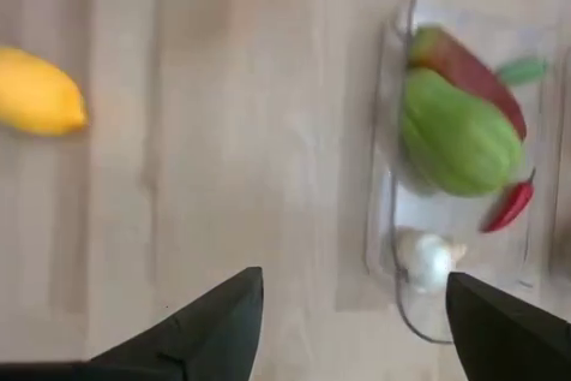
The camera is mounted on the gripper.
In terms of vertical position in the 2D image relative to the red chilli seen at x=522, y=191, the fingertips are further down.
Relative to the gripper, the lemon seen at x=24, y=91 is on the left.
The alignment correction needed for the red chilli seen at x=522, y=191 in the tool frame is 16.2cm to the right and 4.0cm down.
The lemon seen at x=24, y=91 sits 23.3cm from the camera.
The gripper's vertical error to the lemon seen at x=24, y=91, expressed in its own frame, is 4.6cm up.
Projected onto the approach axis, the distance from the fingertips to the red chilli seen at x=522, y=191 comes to 22.8cm.
